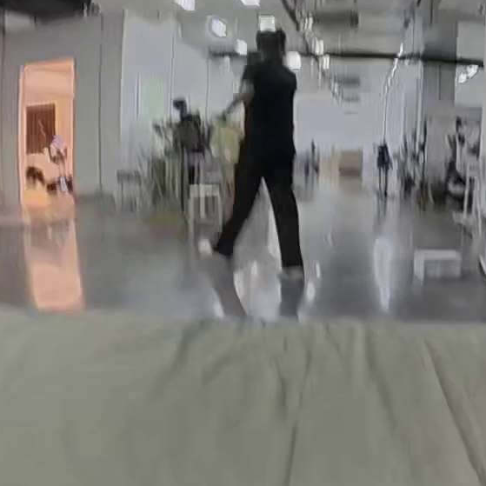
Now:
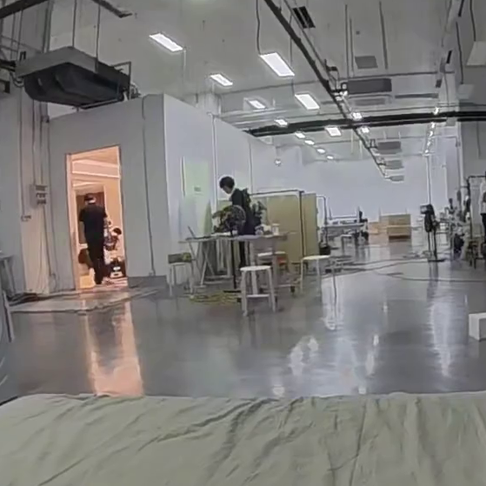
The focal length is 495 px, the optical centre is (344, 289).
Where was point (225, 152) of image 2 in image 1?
[182, 73]
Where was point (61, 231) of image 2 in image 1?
[9, 145]
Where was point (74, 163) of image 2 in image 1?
[27, 76]
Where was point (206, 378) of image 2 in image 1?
[148, 296]
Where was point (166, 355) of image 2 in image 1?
[109, 272]
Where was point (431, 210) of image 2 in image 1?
[385, 148]
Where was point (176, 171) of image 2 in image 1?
[130, 90]
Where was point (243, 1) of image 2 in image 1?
out of view
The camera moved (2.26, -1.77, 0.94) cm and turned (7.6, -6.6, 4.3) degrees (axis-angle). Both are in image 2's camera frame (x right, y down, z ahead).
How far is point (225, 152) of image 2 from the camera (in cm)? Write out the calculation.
Match in image 1: (182, 73)
Lens distortion: too large to triangulate
Depth: about 761.2 cm
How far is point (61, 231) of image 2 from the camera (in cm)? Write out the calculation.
Match in image 1: (9, 145)
Lens distortion: too large to triangulate
Depth: about 697.7 cm
